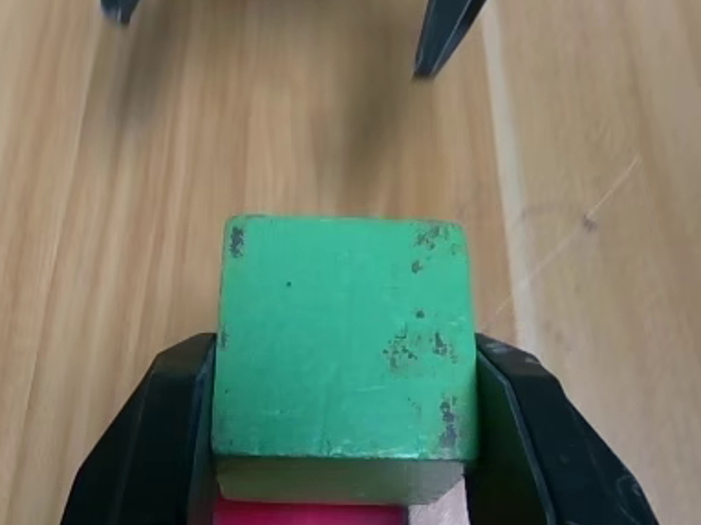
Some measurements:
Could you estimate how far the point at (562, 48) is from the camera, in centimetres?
26.6 cm
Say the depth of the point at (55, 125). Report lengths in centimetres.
24.0 cm
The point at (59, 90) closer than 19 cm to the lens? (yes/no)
No
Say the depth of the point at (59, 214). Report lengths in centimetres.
22.1 cm
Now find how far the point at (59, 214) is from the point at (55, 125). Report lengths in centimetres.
3.7 cm
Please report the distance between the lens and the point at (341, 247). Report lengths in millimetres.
114 mm
